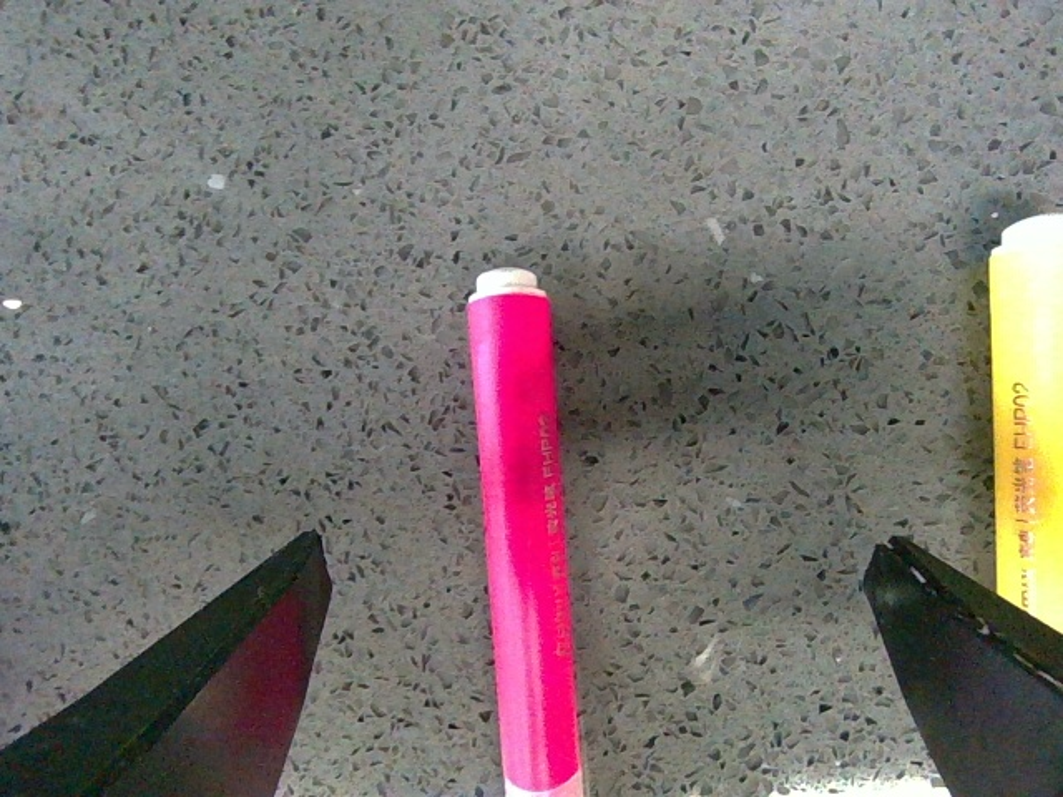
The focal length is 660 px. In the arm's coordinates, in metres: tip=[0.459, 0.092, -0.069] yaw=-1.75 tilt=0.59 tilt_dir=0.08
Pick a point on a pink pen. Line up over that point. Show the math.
Pink pen: at (510, 339)
Spot straight below the gripper: (598, 526)
Error right in the picture ≈ -0.016 m
Error up in the picture ≈ 0.036 m
Picture right, in the arm's axes = (cos(yaw), sin(yaw)) = (cos(-1.75), sin(-1.75)) = (-0.178, -0.984)
Picture up, in the arm's axes = (-sin(yaw), cos(yaw)) = (0.984, -0.178)
Move = error right × picture right + error up × picture up = -0.016 × (-0.178, -0.984) + 0.036 × (0.984, -0.178) = (0.038, 0.009) m
Target = tip + move = (0.459, 0.092) + (0.038, 0.009) = (0.497, 0.101) m
Length of the move = √(0.038² + 0.009²) = 0.039 m
Lined up already (within 0.02 m)? 0.039 ≥ 0.02, so no
